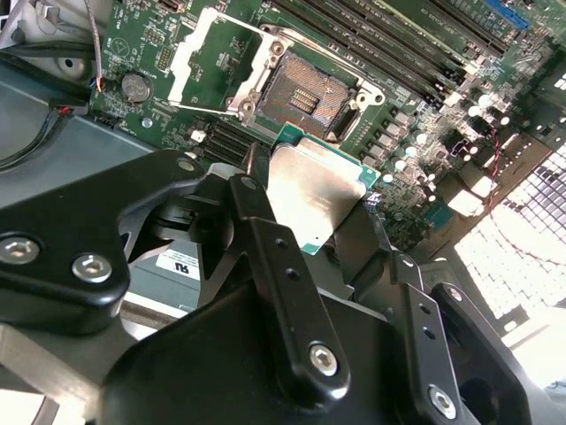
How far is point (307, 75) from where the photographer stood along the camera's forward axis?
0.248 metres

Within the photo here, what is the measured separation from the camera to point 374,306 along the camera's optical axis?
0.354 feet

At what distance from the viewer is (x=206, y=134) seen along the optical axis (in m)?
0.267

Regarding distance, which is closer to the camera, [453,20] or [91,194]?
[91,194]

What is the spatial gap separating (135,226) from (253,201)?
0.033 m

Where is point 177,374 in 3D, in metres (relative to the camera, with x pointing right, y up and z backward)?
(-0.017, -0.026, -0.055)

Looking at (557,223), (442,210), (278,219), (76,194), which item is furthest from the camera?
(442,210)

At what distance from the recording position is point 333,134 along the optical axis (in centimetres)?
27.4

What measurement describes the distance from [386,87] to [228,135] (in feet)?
0.407

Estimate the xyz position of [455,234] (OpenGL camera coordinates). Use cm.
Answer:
(14.7, -2.0, -29.3)

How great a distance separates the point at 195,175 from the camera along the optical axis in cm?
10.1

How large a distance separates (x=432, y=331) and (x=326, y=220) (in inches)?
3.07

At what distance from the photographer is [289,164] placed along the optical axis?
141 millimetres

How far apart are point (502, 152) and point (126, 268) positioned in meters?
0.291

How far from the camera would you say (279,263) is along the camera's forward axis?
0.259ft

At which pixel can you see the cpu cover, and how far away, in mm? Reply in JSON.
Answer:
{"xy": [213, 62], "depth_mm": 247}

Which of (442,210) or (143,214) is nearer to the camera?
(143,214)

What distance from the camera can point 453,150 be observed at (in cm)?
26.7
